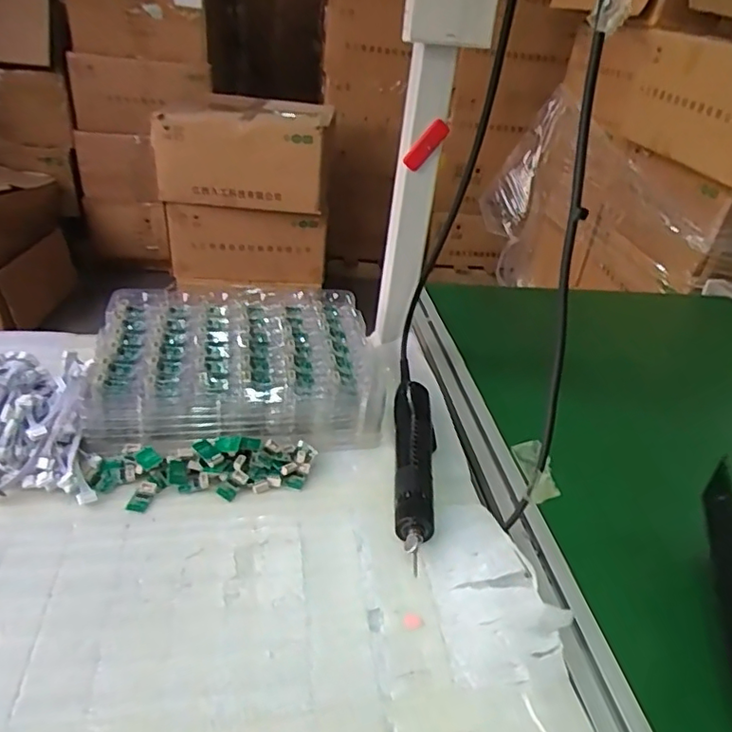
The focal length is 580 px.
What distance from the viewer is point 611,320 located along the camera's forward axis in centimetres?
122.4

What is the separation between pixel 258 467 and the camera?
53.5 cm

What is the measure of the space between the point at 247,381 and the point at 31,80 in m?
2.247

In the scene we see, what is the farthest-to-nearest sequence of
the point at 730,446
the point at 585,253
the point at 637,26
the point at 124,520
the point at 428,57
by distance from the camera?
the point at 585,253
the point at 637,26
the point at 730,446
the point at 428,57
the point at 124,520

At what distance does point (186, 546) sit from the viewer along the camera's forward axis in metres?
0.464

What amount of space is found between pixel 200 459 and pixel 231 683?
0.204m

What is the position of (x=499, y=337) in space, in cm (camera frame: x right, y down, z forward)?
(22.2, -4.8, 96.3)

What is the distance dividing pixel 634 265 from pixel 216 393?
1857mm

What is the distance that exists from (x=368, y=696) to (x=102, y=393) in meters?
0.344

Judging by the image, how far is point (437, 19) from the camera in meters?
0.565

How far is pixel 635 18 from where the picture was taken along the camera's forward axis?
182.1cm

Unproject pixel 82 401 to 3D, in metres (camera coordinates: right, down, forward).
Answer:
(-0.254, 0.032, 0.518)

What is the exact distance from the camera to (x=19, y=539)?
0.454 meters

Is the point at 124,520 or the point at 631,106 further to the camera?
the point at 631,106

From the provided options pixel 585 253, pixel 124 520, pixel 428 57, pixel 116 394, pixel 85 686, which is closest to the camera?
pixel 85 686

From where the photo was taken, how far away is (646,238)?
194.8 centimetres

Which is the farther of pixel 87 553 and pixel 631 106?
pixel 631 106

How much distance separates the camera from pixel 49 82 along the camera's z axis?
2.185m

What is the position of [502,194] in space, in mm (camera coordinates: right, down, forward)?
(609, -766, 2592)

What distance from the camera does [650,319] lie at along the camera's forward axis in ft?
3.915

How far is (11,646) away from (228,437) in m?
0.224

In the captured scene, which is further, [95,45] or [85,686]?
[95,45]

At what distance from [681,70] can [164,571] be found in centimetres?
182.0
